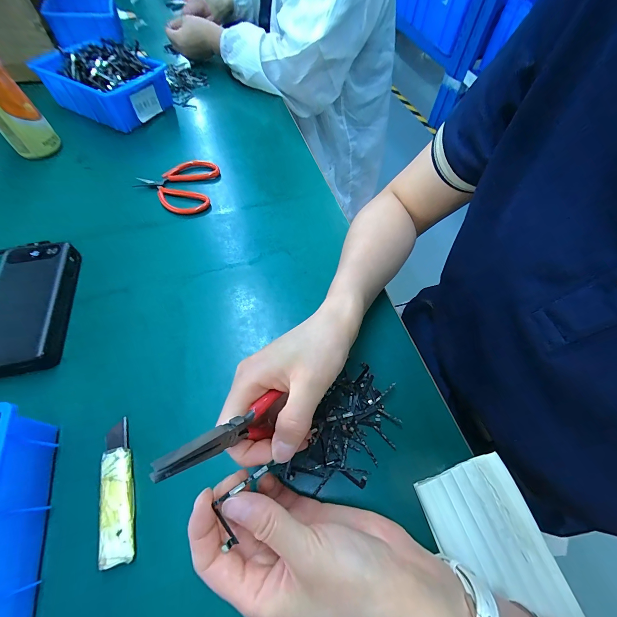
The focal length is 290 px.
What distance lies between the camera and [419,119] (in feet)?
7.212

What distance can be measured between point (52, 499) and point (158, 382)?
0.381ft

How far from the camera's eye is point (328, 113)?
68.5 cm

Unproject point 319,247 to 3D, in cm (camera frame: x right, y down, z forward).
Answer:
(1.5, -8.2, 39.1)

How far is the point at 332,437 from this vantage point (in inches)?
10.49

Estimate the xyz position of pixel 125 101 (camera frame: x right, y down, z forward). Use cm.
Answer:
(-31.8, -35.8, 50.2)

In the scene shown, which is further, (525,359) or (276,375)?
(525,359)

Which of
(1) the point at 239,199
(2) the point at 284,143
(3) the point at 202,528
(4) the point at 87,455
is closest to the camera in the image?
(3) the point at 202,528

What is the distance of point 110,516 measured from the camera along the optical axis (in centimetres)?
23.0

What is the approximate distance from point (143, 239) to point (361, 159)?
69.0cm

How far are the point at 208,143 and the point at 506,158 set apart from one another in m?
0.483

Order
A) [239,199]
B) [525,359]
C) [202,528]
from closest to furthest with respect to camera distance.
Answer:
[202,528], [525,359], [239,199]

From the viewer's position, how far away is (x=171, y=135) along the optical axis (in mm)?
534

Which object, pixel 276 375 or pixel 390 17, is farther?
pixel 390 17

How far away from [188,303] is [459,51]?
6.842 feet

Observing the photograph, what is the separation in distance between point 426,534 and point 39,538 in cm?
30.0

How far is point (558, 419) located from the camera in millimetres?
209

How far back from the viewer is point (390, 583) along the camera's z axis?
15.0 centimetres

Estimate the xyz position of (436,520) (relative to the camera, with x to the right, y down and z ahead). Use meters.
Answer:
(0.102, 0.169, 0.231)

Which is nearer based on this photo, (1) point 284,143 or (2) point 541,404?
(2) point 541,404

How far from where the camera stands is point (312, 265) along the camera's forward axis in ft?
1.230

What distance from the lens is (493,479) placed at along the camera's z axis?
0.243 metres

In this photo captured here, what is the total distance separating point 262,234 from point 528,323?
315 millimetres
